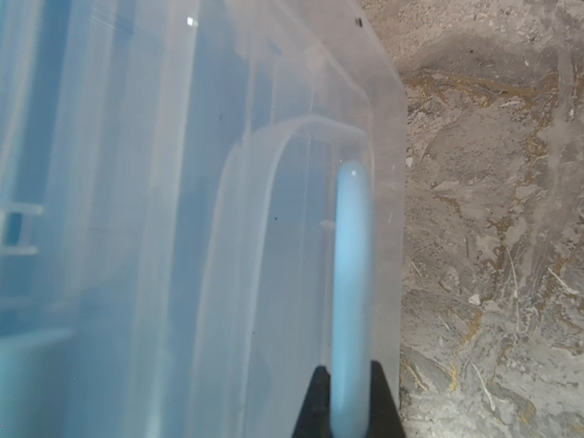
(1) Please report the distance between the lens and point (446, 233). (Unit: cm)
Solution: Approximately 18.7 cm
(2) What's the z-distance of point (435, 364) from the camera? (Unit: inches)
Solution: Approximately 7.3 in
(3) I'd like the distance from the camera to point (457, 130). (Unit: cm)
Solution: Approximately 18.8 cm
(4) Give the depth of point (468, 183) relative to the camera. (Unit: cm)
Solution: Approximately 18.3 cm
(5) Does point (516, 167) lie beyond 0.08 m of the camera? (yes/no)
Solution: Yes
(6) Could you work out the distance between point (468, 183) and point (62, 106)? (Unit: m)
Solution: Approximately 0.188 m
